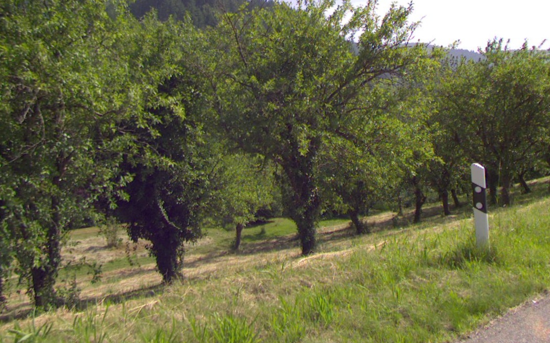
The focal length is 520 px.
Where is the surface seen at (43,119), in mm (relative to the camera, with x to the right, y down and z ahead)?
(-2958, -635, 6487)

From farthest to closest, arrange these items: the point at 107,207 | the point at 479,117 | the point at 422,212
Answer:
the point at 422,212, the point at 479,117, the point at 107,207

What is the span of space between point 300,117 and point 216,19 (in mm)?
2616

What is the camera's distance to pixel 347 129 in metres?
9.22

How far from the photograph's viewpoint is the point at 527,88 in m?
16.1

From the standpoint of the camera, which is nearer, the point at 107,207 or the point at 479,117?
the point at 107,207

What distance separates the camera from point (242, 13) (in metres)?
9.60

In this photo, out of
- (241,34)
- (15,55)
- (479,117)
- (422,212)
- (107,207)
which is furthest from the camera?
(422,212)

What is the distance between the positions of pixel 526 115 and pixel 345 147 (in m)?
7.07

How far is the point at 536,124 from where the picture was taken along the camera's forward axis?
682 inches

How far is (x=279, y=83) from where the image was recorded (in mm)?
8941

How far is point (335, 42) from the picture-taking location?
922cm

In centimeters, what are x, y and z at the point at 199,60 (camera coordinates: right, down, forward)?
(-152, -215, 1030)

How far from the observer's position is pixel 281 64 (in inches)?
384

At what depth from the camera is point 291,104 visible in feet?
29.4

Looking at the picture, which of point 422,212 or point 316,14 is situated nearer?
point 316,14

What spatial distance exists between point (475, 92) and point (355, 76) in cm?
1015

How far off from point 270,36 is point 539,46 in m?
10.5

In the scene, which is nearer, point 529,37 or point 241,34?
point 241,34

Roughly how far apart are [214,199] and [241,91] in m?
5.06

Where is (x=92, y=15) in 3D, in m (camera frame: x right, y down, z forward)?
(-2.55, -2.08, 6.93)

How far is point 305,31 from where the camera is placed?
31.9 ft

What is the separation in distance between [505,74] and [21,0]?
13.5m
